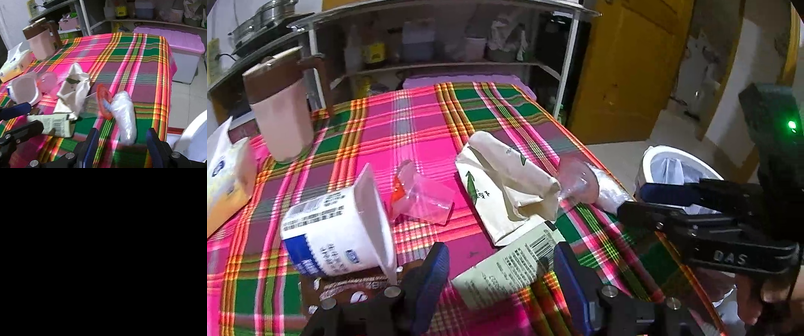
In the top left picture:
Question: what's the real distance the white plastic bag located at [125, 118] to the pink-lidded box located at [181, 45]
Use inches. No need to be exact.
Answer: Close to 29 in.

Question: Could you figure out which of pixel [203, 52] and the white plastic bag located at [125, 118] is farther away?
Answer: Looks like pixel [203, 52].

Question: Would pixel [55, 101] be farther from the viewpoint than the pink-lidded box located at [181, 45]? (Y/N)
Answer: N

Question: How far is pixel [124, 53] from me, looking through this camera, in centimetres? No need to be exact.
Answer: I'd estimate 29 cm.

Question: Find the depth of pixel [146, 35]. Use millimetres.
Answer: Maybe 338 mm.

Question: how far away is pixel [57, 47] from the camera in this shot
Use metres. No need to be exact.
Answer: Depth: 0.44 m.

